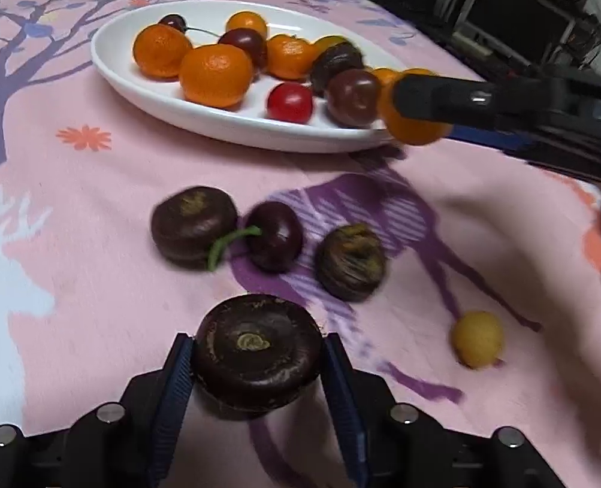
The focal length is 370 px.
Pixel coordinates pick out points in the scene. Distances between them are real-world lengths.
Point (334,111) lies at a distance from point (99,357) of about 7.7 inches.
Seen from the camera, of point (125,287) and point (334,111) the further one is point (334,111).
From where the picture was taken, point (550,332) is about 7.1 inches away.
From where the picture was taken, point (104,429) is about 2.5 inches away.
From the look of it, point (423,406) is 5.3 inches from the camera.
Point (113,344) lies at roughly 4.6 inches from the camera.
In this image, the depth of point (99,357) is roughly 4.4 inches.
